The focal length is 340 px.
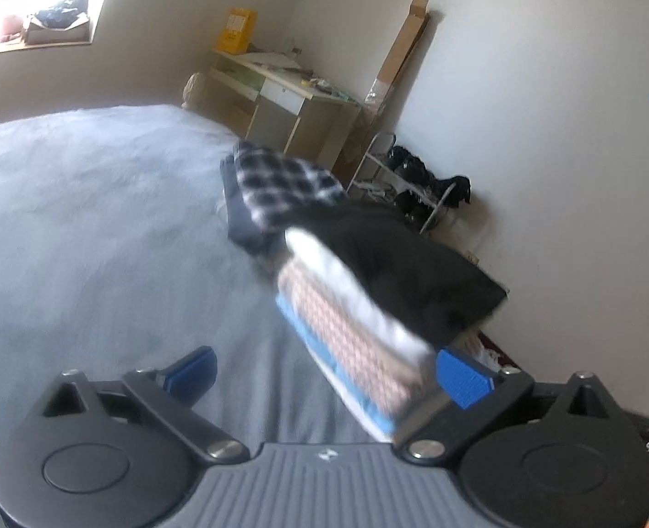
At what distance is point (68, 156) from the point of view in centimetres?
63.0

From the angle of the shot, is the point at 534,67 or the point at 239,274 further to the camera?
the point at 534,67

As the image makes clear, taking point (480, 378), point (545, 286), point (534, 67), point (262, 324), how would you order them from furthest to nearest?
point (545, 286) > point (534, 67) > point (262, 324) > point (480, 378)

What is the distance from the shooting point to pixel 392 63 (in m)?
1.462

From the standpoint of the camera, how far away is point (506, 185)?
4.581 ft

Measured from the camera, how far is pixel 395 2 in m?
1.383

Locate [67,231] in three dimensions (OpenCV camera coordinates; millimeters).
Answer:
(-452, -61, 481)

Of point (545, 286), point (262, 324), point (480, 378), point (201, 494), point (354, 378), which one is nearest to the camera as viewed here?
point (201, 494)

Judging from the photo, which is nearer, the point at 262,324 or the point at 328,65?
the point at 262,324

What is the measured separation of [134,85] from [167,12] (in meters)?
0.419

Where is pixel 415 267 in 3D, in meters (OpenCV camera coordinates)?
(0.114, 0.005, 0.426)

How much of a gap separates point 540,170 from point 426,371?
1388 millimetres

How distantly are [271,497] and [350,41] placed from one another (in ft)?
6.503

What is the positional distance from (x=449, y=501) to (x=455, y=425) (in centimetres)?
2.4

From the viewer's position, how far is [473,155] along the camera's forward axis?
4.728 feet

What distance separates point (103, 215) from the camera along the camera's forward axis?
0.551 m

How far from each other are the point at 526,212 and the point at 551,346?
0.706m

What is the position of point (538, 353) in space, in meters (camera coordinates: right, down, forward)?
(1.118, 0.462, 1.514)

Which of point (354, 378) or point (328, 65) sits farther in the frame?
point (328, 65)

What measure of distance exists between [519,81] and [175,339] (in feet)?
5.288

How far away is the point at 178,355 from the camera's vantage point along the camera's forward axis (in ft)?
1.361

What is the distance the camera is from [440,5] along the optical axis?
50.12 inches

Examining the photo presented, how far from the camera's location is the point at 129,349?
0.392 metres
